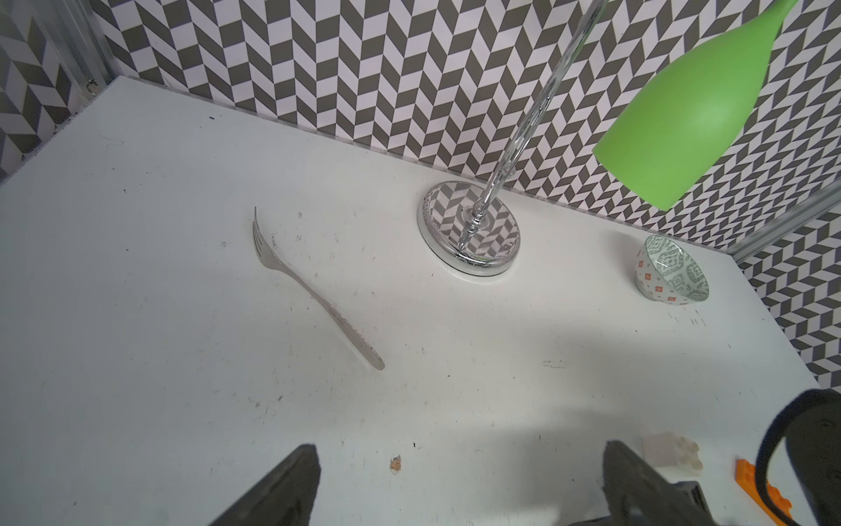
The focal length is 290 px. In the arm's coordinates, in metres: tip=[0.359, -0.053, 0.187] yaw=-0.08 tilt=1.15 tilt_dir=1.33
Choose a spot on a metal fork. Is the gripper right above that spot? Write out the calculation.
Metal fork: pixel (270, 260)
Spot straight below the gripper: (366, 487)
Offset right in the picture ≈ -0.118 m
Offset up in the picture ≈ 0.166 m
Picture right, in the arm's axes = (cos(yaw), sin(yaw)) = (cos(-0.08), sin(-0.08)) = (0.997, -0.080)
Picture up, in the arm's axes = (-sin(yaw), cos(yaw)) = (0.080, 0.997)
Move = offset right × picture right + offset up × picture up = -0.118 × (0.997, -0.080) + 0.166 × (0.080, 0.997) = (-0.104, 0.175) m
Target = tip + move = (0.359, -0.053) + (-0.104, 0.175) = (0.255, 0.122) m
Length of the move = √((-0.104)² + 0.175²) = 0.204 m
Lined up (within 0.02 m)? 0.204 ≥ 0.02, so no
